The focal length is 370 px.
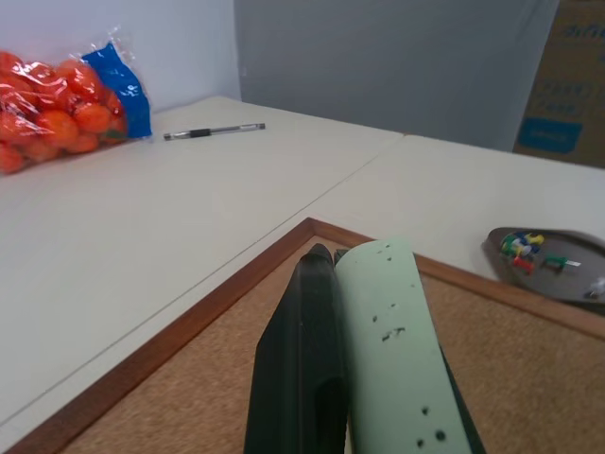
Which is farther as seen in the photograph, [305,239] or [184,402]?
[305,239]

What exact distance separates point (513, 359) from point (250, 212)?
23.7cm

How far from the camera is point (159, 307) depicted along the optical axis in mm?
240

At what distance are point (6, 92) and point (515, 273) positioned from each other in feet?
1.71

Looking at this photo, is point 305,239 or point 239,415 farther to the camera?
point 305,239

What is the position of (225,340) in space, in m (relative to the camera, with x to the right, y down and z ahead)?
(-0.043, 0.061, 0.205)

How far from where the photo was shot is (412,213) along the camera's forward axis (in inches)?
13.69

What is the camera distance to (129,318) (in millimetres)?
233

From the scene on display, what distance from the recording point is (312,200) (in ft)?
1.22

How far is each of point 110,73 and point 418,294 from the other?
54.1 cm

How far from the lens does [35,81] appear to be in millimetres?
413

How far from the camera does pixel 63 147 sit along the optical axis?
0.45m

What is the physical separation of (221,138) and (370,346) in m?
0.50

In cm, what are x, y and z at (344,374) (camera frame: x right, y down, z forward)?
(0.7, 2.4, 6.1)

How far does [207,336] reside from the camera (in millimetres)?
207

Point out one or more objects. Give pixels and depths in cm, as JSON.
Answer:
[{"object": "tray", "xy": [554, 265], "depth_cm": 26.5}, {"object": "green note", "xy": [398, 351], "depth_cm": 6.4}]

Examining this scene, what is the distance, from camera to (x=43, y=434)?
15.8cm

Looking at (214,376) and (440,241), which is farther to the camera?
(440,241)
